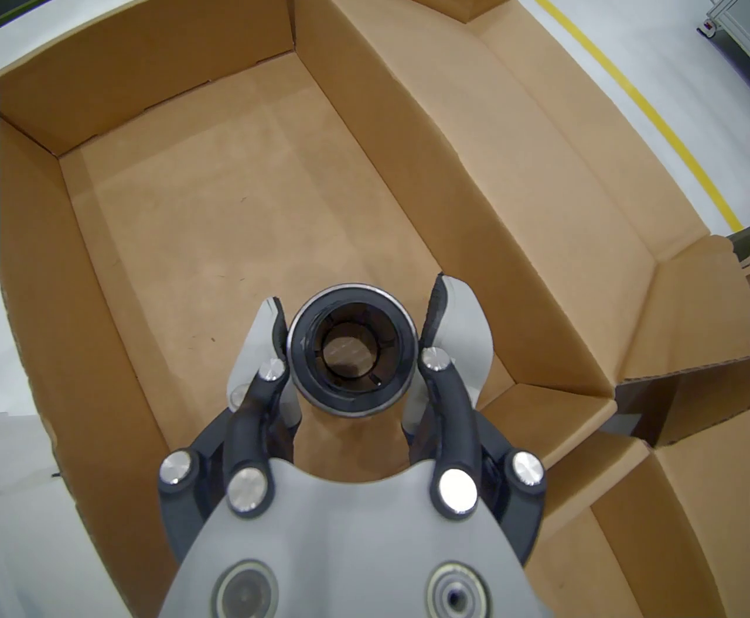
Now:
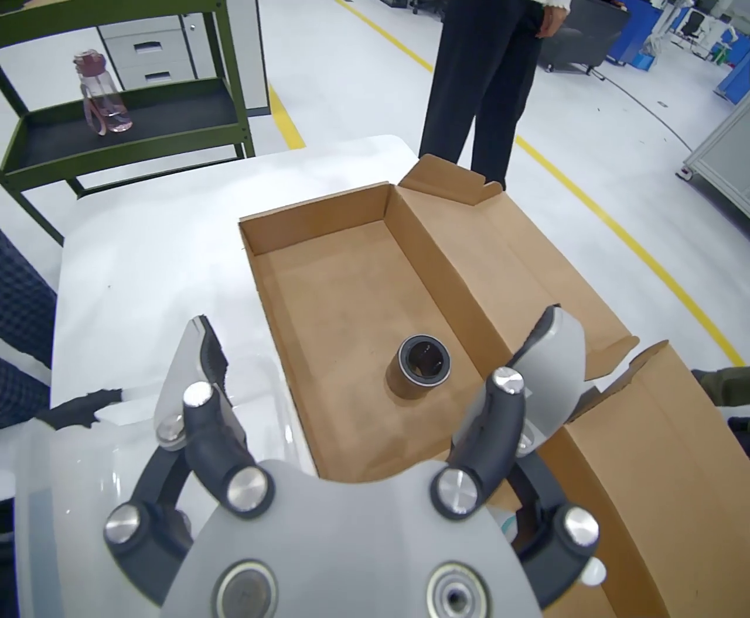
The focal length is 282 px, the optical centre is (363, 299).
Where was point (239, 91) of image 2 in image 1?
out of view
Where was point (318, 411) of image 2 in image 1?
[188, 432]
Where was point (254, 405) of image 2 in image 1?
hidden
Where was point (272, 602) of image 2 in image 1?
on the gripper
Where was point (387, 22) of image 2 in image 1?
out of view
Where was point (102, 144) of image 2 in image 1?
out of view
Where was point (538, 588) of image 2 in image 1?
on the gripper
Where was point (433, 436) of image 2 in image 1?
[398, 449]
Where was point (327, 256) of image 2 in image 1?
[185, 136]
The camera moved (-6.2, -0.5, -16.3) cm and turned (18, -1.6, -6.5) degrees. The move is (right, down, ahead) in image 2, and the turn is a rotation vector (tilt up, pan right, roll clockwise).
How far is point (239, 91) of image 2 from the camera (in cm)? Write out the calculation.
In image 1: out of view, so can't triangulate
Estimated depth ≈ 71.2 cm
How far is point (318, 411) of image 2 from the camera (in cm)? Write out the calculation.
In image 1: (188, 432)
Lens distortion: small
With the camera's turn undone = (188, 432) rotated by (-18, 1.6, 6.5) degrees = (139, 532)
Shift in x = 139 - 318 = -179 px
Pixels from centre = 139 - 363 = -224 px
Depth = (focal length * move right - pixels from centre * move ahead) / shift = (282 * (-6.2) - (-224) * (-16.3)) / (-179) = (-1748.4 - 3651.2) / (-179) = -5399.6 / (-179) = 30.2 cm
